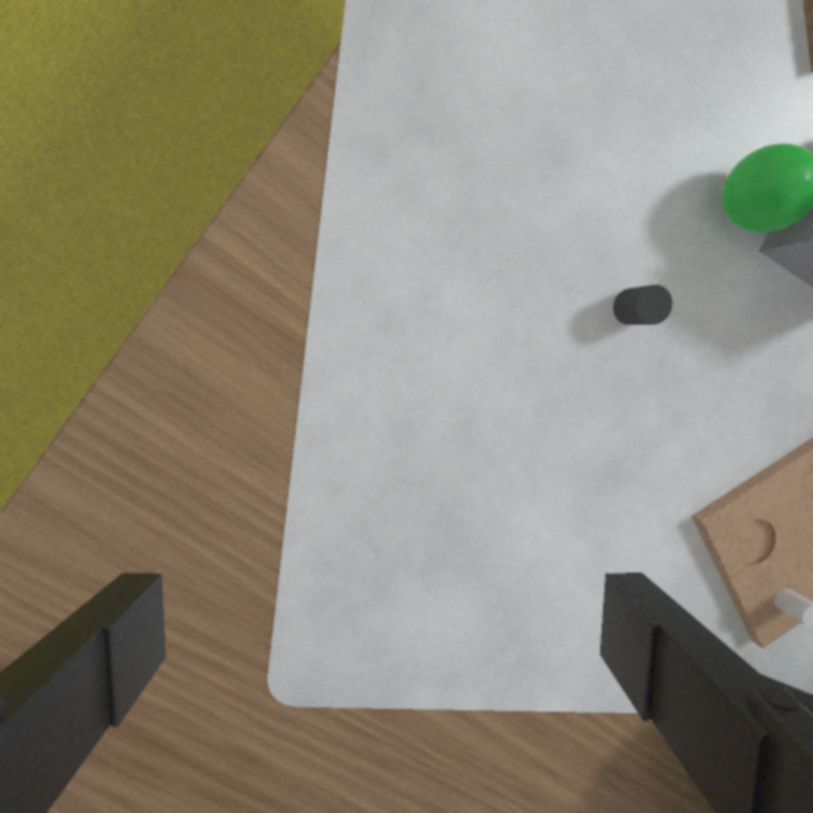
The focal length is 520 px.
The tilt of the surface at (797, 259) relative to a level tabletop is 90 degrees.
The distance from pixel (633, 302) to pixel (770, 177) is 78 mm.
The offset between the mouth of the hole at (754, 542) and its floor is 3 mm.
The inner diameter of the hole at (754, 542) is 27 mm.
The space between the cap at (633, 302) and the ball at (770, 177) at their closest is 50 mm.
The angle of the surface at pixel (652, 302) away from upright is 90 degrees.
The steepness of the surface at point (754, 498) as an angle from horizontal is 1 degree.
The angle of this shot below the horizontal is 78 degrees.
